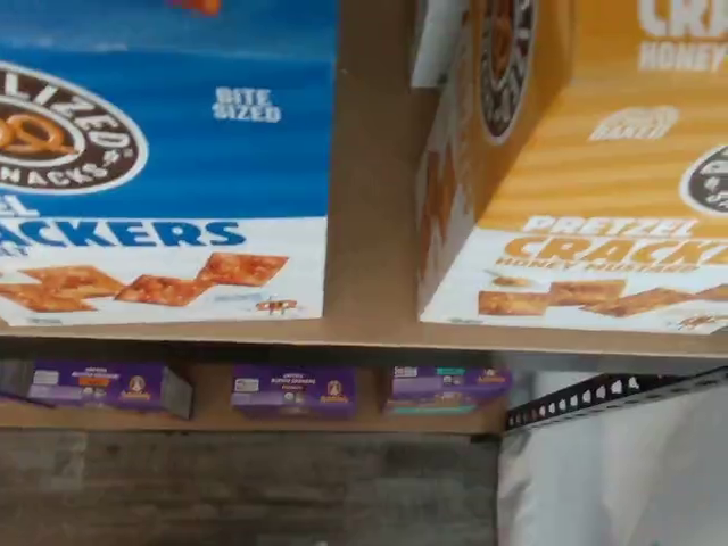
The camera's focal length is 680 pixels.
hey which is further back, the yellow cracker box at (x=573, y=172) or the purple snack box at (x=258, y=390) purple snack box
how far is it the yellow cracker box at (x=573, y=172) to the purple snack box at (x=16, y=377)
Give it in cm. 81.3
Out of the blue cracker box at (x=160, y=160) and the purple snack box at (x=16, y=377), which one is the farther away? purple snack box
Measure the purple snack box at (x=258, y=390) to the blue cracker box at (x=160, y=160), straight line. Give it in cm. 62.2
